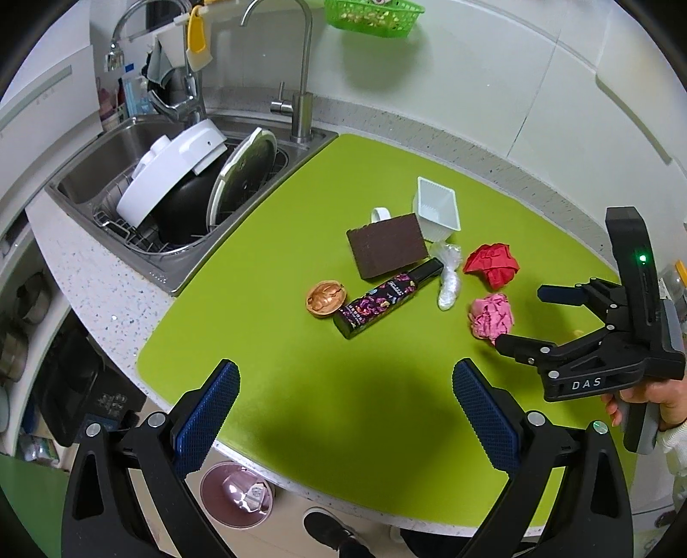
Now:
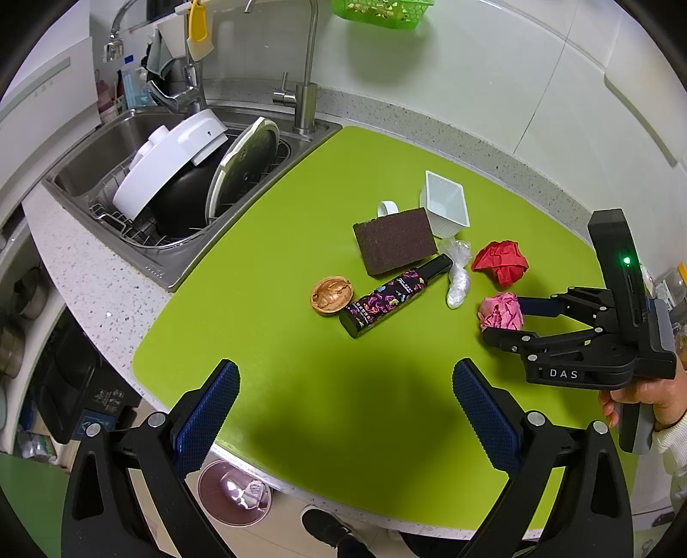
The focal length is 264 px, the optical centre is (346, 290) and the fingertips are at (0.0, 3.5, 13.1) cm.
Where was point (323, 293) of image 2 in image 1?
[318, 297]
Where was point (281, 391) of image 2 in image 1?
[280, 390]
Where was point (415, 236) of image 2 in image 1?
[406, 241]
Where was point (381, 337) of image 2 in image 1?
[373, 338]
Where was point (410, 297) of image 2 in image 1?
[401, 299]
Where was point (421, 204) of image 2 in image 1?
[412, 209]
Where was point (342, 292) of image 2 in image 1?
[336, 296]
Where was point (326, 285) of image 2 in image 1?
[320, 289]
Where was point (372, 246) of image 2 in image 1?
[364, 251]
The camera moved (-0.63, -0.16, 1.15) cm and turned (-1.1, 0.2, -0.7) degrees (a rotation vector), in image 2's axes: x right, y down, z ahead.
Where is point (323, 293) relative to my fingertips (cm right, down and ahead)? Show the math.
Match in image 1: (318, 297)
Lens distortion: small
With the camera's turn undone = (318, 297) rotated by (1.1, -0.2, 0.7) degrees = (317, 292)
Shift in x = 317 - 323 = -6 px, too small to triangulate
Depth by eye ~ 21.8 cm
Right of the camera = (x - centre x) * depth / focal length = (323 - 346) * 21.8 / 264 = -1.9 cm
Down from the camera = (y - centre y) * depth / focal length = (293 - 290) * 21.8 / 264 = 0.2 cm
Offset = (right, down, depth) - fingertips = (-1.9, 0.2, 21.8) - (0.0, 3.5, 13.1) = (-1.9, -3.3, 8.7) cm
Between the fingers? no
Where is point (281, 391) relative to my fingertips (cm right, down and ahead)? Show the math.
Match in image 1: (280, 390)
Lens distortion: small
With the camera's turn undone = (280, 390) rotated by (1.1, -0.2, 0.7) degrees = (278, 384)
Shift in y = 384 - 391 = -7 px, too small to triangulate
Depth by eye ~ 18.2 cm
Right of the camera ~ -4.8 cm
Down from the camera ~ 7.5 cm
Offset = (right, down, depth) - fingertips = (-4.8, 7.5, 18.2) - (0.0, 3.5, 13.1) = (-4.8, 4.0, 5.1) cm
Between the fingers? no
